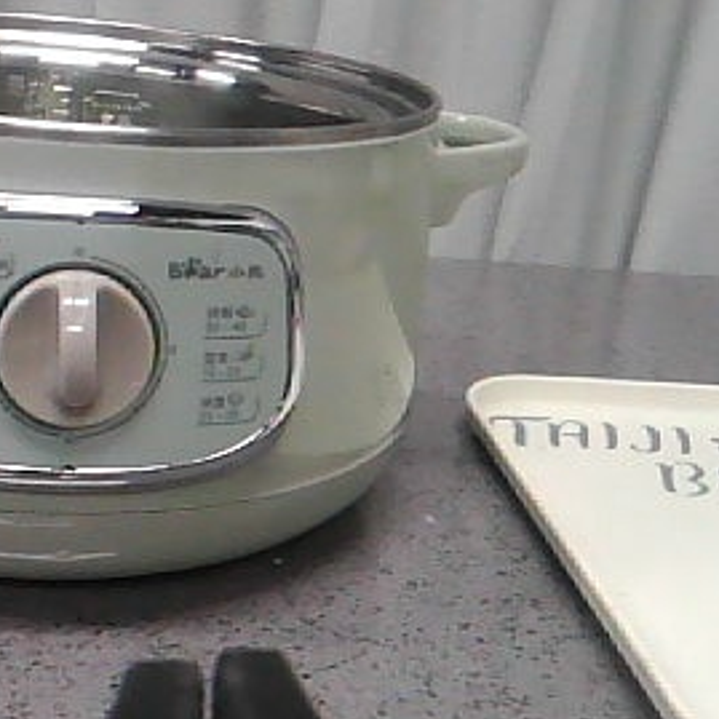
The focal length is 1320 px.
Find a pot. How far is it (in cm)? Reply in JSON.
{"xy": [33, 295], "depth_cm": 30.7}
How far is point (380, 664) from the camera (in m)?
0.35
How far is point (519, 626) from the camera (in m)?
0.38
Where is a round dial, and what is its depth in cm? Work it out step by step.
Pixel: (76, 335)
Opposite edges: (73, 268), (73, 428)
Size in the image = 428 - 268 = 160 px
Physical size ≈ 3.9 cm
Depth = focal length * physical size / size in the image = 1320 * 3.9 / 160 = 32.2 cm
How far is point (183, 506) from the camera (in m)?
0.34
